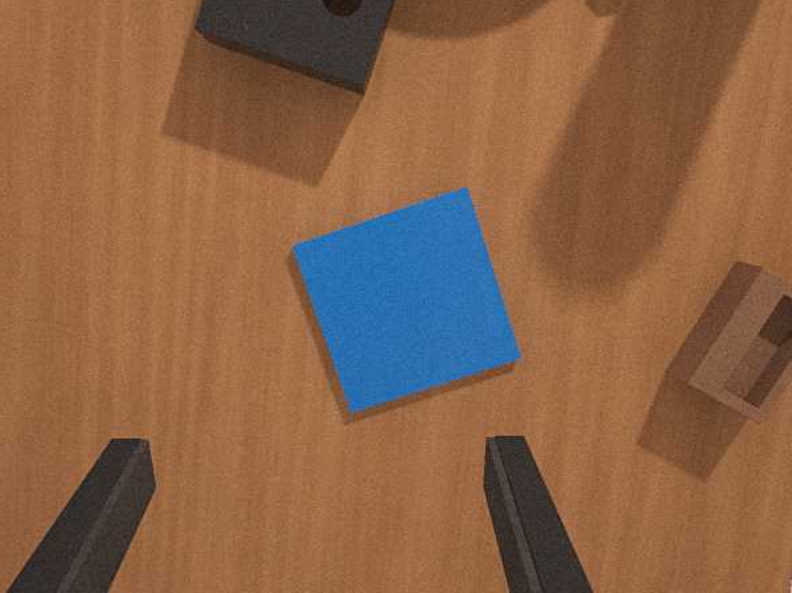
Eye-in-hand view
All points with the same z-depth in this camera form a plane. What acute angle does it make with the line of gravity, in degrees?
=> 80
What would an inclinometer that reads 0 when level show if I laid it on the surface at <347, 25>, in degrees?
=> 0
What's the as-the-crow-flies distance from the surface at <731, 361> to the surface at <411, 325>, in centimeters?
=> 15
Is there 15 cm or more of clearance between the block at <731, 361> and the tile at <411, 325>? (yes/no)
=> No
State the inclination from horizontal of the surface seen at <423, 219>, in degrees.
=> 0
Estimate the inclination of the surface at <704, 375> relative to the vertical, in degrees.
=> 89
